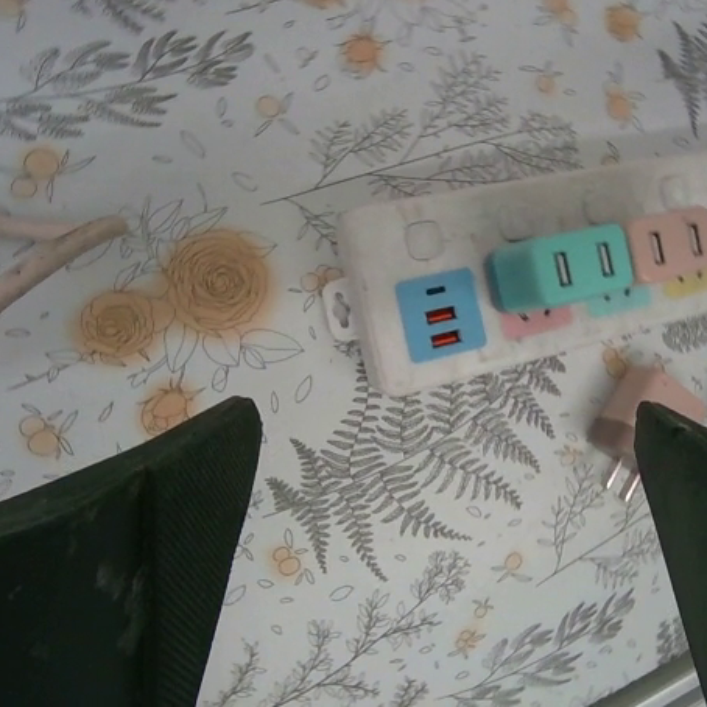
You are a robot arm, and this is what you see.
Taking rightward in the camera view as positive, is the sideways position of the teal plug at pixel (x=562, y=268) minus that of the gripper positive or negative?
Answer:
Positive.
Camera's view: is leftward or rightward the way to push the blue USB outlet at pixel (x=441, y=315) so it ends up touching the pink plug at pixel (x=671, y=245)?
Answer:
Rightward.
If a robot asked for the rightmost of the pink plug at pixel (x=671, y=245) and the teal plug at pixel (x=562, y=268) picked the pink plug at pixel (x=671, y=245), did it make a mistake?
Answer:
No.
